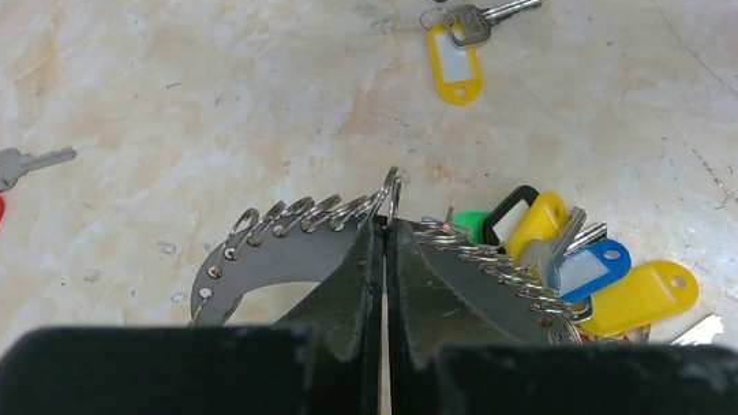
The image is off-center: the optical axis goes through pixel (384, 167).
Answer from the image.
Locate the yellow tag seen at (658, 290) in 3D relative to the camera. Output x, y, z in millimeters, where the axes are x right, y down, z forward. (104, 47, 202)
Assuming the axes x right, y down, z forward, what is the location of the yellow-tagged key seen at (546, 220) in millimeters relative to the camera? (64, 21, 210)
